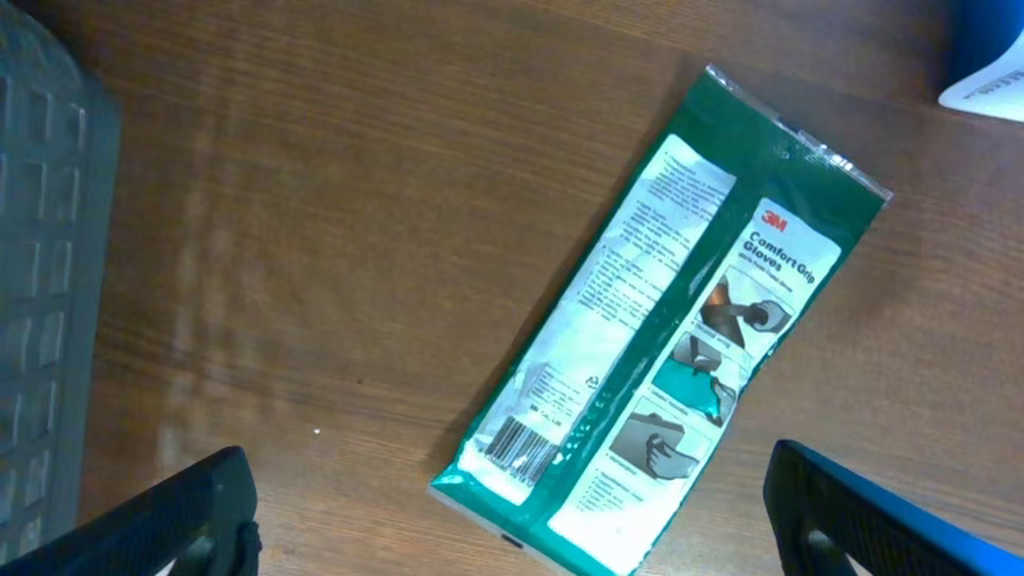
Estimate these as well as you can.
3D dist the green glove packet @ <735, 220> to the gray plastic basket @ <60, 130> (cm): 37.2
